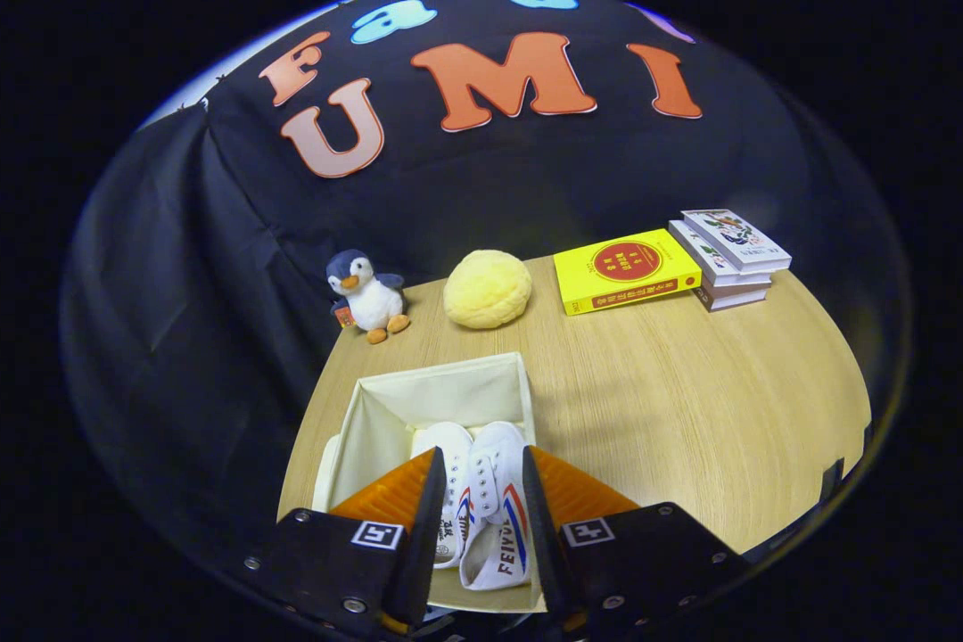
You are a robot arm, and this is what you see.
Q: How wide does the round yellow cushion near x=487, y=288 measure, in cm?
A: ~15.5cm
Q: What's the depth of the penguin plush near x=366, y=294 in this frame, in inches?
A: ~22.4in
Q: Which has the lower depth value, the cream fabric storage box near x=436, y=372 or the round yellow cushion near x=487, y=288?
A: the cream fabric storage box
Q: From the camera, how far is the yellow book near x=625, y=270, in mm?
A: ~475mm
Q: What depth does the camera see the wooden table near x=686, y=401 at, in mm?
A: ~318mm
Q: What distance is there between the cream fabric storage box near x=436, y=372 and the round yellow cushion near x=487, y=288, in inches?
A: ~9.3in
